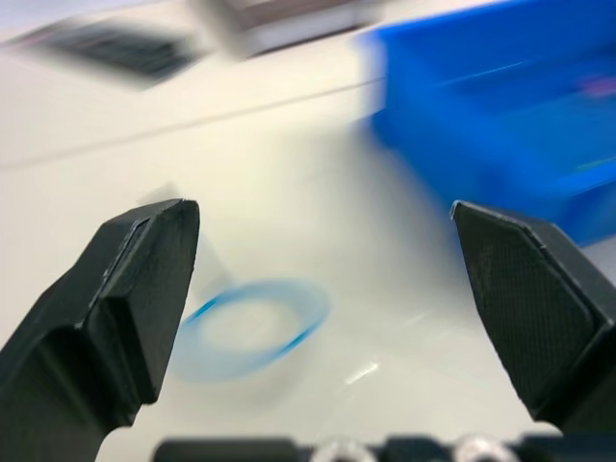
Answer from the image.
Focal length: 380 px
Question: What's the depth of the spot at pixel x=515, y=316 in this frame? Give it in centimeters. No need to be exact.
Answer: Around 7 cm

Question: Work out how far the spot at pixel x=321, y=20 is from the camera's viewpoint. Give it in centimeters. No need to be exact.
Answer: Around 41 cm

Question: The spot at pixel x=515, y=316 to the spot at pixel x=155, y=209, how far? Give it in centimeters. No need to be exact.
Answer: Around 7 cm

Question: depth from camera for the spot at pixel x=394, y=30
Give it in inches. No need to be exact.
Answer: Around 10 in

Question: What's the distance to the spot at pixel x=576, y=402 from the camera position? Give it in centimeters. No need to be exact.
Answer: Around 6 cm

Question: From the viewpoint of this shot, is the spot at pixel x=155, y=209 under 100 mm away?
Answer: Yes

